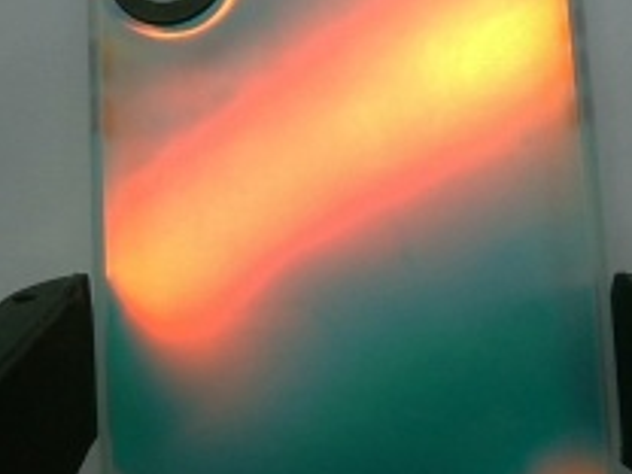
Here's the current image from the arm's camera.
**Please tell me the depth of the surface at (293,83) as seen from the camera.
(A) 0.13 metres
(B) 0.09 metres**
(B) 0.09 metres

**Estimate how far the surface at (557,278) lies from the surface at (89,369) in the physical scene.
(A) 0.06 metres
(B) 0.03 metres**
(A) 0.06 metres

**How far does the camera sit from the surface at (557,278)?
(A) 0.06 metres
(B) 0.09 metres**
(B) 0.09 metres

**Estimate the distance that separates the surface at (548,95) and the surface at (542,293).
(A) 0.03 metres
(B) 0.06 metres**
(A) 0.03 metres

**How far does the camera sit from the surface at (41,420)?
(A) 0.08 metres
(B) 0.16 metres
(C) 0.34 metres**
(A) 0.08 metres

